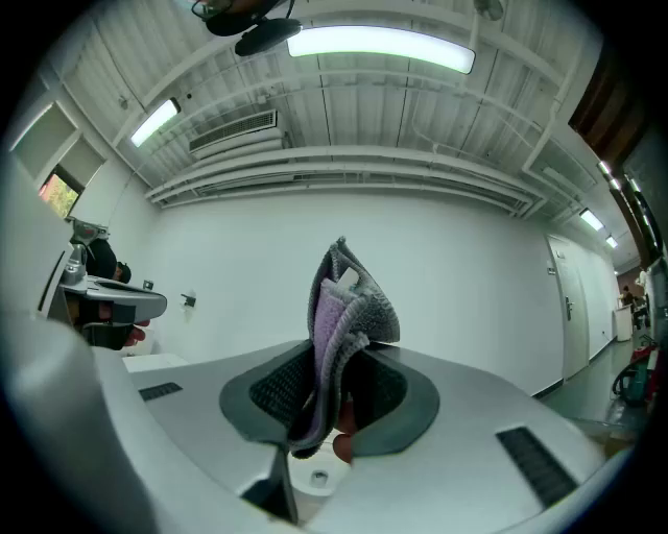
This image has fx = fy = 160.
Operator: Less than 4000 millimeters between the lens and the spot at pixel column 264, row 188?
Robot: yes
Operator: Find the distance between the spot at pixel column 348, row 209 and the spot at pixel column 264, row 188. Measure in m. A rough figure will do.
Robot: 1.05 meters
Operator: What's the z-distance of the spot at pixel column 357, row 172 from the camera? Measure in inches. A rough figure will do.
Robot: 60 inches
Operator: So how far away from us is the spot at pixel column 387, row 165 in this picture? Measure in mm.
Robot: 1310 millimeters
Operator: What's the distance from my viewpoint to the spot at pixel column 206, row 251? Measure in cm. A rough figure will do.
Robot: 154 centimeters
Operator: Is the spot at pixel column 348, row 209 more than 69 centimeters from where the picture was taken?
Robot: yes
